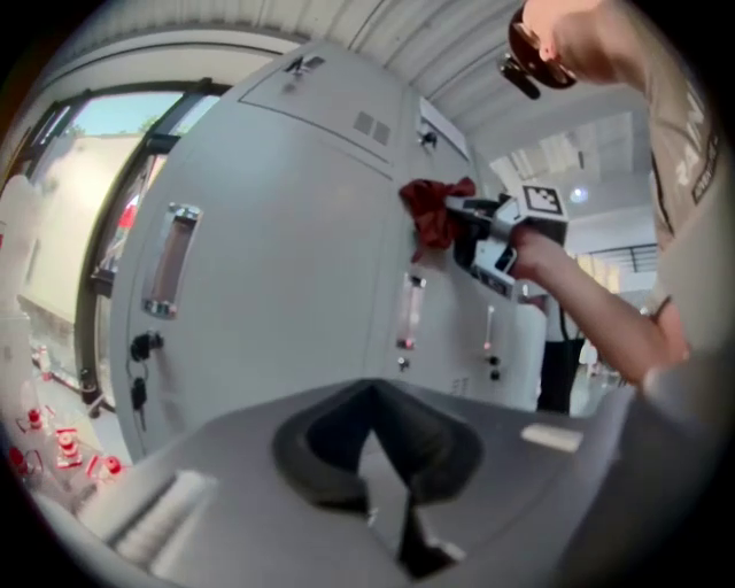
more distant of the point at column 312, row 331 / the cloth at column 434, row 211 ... The cloth at column 434, row 211.
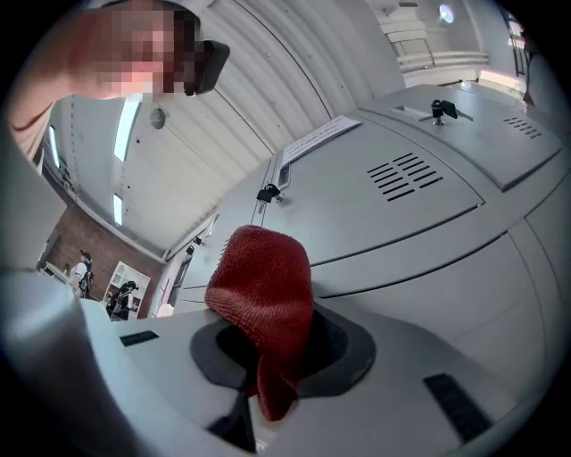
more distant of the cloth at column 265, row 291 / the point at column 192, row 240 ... The point at column 192, row 240.
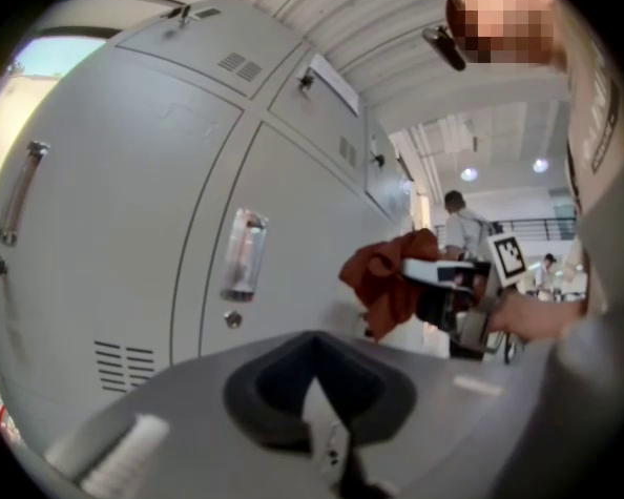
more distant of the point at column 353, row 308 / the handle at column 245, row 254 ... The point at column 353, row 308.
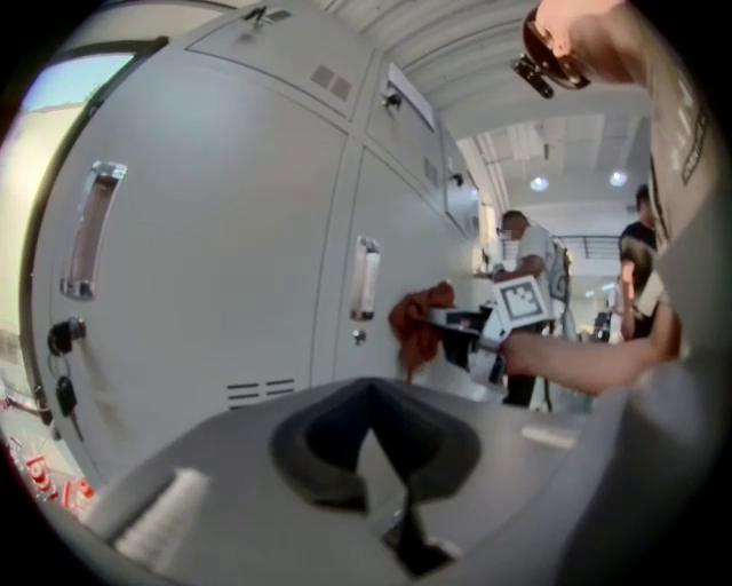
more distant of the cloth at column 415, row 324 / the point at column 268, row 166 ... The cloth at column 415, row 324.
